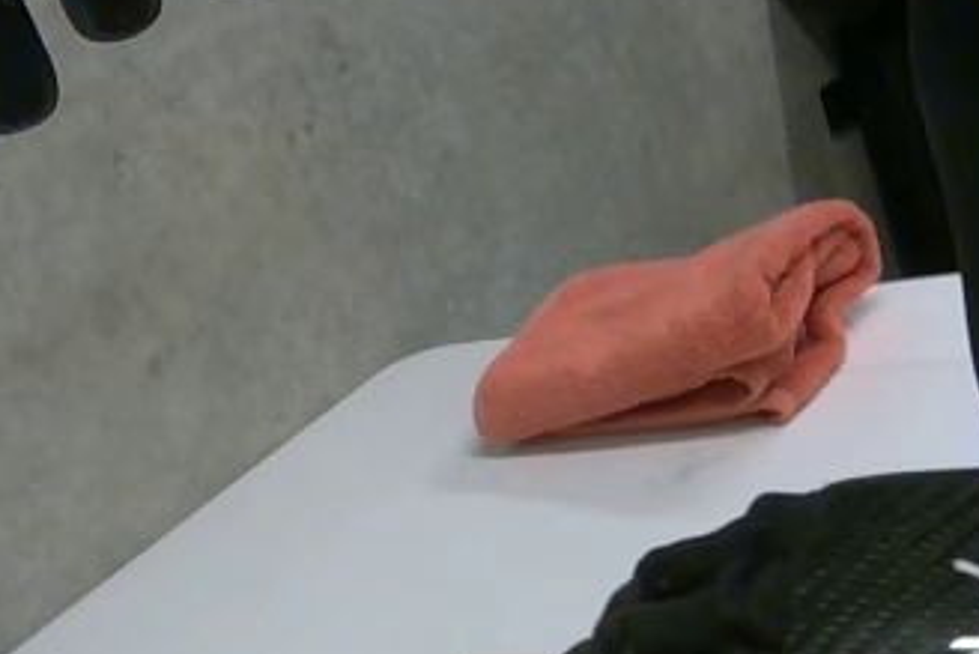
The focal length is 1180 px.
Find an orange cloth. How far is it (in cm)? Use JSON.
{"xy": [687, 344], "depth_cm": 61.3}
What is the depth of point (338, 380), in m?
0.971
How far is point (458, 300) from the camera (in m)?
1.100
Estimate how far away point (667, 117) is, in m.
1.434
